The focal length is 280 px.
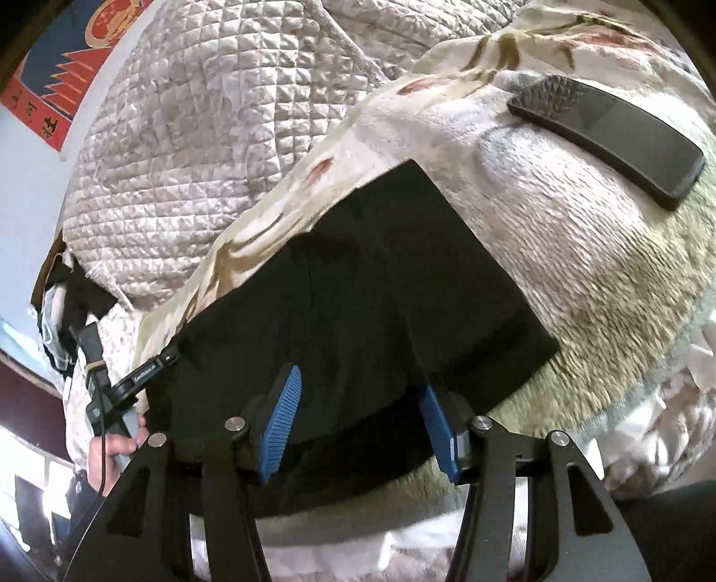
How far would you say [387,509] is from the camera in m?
0.105

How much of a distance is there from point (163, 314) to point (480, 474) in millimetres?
673

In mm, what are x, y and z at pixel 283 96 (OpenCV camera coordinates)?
(-121, -341, 359)

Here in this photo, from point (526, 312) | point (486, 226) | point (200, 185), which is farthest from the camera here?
point (200, 185)

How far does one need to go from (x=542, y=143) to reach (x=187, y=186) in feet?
1.872

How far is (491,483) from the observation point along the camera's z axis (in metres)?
0.050

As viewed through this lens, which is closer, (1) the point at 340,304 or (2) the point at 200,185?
(1) the point at 340,304

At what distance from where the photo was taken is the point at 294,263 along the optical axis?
0.667ft

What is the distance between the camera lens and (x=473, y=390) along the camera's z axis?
10.8cm

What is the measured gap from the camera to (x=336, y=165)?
31.1 cm

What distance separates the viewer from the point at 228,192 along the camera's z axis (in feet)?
1.503

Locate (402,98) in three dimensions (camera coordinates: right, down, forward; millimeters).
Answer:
(57, -246, 268)

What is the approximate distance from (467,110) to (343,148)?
0.586 ft

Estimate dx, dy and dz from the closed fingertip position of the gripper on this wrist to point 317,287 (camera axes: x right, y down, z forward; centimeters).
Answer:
(-2.6, -4.5, 4.9)

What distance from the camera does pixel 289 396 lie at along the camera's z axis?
97 millimetres

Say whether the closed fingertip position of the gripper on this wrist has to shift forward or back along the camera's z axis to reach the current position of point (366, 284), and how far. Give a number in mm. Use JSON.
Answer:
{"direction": "forward", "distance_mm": 29}

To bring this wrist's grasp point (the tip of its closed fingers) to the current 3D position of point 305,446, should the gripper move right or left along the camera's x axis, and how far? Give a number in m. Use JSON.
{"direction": "left", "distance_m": 0.027}

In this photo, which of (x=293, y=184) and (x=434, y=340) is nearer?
(x=434, y=340)

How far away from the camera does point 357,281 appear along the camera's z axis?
162mm

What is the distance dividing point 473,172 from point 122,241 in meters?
0.705

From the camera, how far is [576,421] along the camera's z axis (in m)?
0.078

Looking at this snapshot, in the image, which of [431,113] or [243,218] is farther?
[243,218]

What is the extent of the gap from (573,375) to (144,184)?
2.275 feet

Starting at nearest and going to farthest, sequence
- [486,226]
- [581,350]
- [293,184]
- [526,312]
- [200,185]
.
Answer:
1. [581,350]
2. [526,312]
3. [486,226]
4. [293,184]
5. [200,185]

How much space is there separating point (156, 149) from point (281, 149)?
0.270 metres

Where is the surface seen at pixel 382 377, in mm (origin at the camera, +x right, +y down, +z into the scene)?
(12, 36, 126)

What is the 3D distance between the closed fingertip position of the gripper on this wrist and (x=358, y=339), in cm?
2.1
